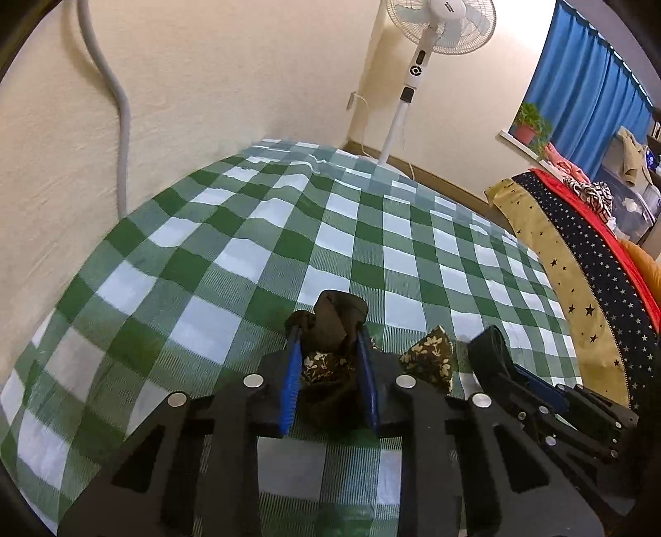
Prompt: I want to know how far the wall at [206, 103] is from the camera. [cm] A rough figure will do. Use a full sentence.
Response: The z-distance from the camera to the wall at [206, 103] is 19 centimetres.

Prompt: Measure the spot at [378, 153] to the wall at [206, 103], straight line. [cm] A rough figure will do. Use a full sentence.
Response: The straight-line distance between the spot at [378, 153] and the wall at [206, 103] is 116 centimetres.

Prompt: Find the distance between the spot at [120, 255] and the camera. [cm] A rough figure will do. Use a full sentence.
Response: The spot at [120, 255] sits 12 centimetres from the camera.

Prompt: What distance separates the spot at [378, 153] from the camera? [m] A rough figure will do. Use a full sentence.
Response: From the lens, the spot at [378, 153] is about 1.20 metres away.

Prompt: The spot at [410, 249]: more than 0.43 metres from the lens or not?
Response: No

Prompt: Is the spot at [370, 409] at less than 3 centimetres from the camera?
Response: No

